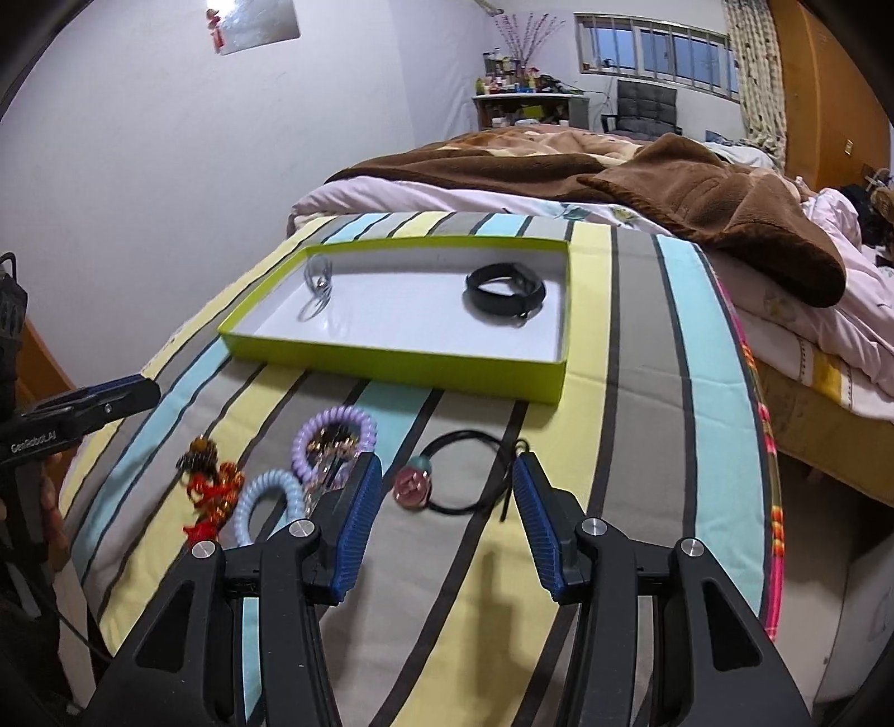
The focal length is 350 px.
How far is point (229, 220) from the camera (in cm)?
105.5
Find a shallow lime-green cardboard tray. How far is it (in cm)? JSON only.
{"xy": [476, 374], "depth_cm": 18.9}
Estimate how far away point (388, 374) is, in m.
0.213
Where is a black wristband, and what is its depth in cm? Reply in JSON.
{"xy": [526, 301], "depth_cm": 23.5}
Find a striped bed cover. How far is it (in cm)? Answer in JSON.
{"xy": [448, 629], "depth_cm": 11.5}
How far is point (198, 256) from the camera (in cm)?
101.1
